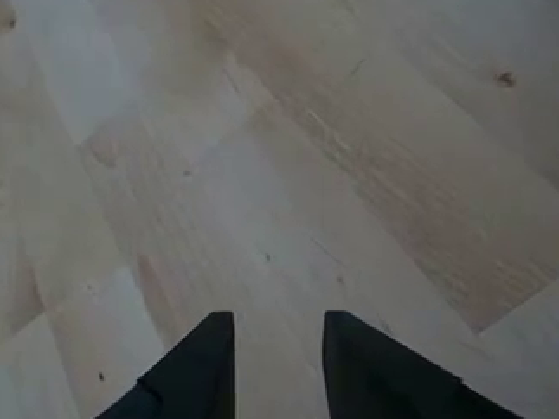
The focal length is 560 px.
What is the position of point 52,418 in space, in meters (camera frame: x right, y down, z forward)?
(-0.086, 0.079, 0.202)

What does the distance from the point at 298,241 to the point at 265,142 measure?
0.045m

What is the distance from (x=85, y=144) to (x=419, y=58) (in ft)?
0.502

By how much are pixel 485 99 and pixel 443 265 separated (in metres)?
0.057

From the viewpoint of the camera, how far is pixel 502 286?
161 mm

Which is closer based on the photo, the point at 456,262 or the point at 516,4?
the point at 456,262

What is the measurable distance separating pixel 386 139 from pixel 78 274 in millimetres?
134

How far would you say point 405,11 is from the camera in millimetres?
216

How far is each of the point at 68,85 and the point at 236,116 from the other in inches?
4.38

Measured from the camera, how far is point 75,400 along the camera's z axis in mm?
202

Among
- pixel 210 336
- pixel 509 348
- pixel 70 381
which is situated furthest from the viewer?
pixel 70 381

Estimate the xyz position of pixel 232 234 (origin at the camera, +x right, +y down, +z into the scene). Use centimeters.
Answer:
(-1.7, 0.9, 20.4)

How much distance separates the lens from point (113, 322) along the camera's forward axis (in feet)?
0.688

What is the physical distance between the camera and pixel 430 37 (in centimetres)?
20.6

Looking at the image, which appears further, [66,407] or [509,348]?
[66,407]

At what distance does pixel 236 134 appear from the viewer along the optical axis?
22.4 cm

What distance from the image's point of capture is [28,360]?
8.63 inches

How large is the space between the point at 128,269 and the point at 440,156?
122 mm

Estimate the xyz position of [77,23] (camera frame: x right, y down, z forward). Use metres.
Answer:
(-0.112, -0.103, 0.305)

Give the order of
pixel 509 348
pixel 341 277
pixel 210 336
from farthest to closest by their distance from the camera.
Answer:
pixel 341 277, pixel 509 348, pixel 210 336

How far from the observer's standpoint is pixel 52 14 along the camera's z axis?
0.320m

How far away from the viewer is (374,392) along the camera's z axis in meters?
0.078
